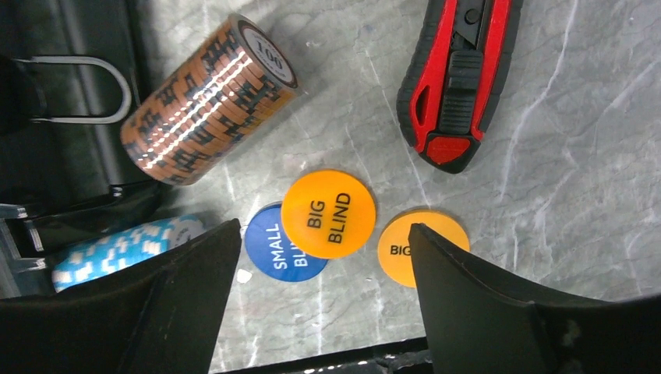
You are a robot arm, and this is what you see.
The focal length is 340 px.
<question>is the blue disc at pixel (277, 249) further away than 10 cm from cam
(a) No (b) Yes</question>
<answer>b</answer>
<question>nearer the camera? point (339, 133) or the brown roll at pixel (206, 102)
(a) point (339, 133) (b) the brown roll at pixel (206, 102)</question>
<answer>b</answer>
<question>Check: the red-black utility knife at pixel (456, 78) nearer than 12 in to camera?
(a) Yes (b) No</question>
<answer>a</answer>
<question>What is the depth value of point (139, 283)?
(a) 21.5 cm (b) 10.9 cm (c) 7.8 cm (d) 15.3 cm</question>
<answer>c</answer>
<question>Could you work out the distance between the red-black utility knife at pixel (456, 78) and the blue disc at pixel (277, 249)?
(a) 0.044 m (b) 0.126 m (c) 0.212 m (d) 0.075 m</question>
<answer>b</answer>
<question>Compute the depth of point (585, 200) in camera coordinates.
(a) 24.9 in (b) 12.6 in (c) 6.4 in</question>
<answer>c</answer>
